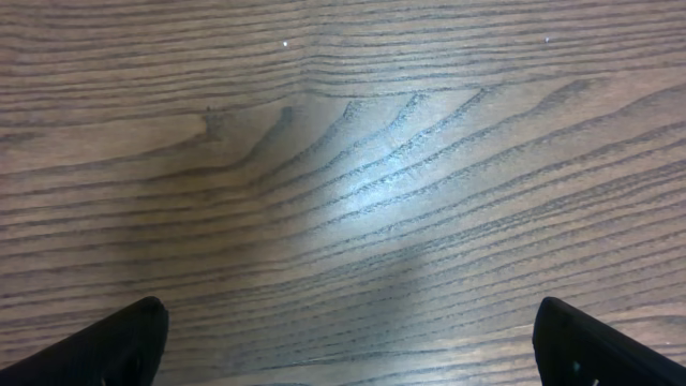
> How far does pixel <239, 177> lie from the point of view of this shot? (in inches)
6 inches
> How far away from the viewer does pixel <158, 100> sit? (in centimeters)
16 centimeters
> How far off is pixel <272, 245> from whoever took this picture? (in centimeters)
16 centimeters
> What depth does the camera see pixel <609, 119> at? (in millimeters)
173 millimeters
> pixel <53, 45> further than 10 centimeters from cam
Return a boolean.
true
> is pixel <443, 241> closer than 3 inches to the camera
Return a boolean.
false
